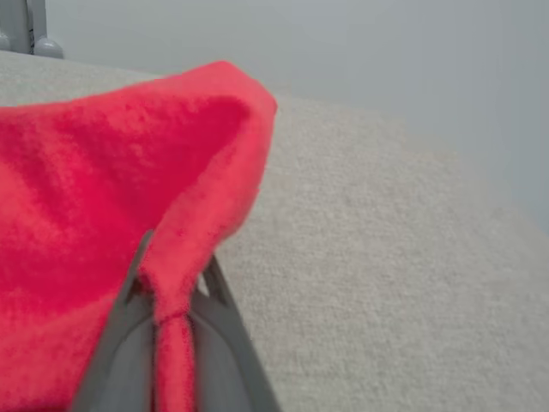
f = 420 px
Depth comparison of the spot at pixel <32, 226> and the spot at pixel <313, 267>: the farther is the spot at pixel <313, 267>.
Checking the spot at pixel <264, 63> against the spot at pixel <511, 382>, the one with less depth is the spot at pixel <511, 382>.
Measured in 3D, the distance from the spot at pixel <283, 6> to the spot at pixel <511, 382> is 18.7 in.
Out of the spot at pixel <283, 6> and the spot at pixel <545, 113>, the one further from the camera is the spot at pixel <545, 113>.
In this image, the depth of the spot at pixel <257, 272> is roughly 7.1 in.
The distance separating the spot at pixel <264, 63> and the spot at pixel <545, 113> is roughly 16.4 in.
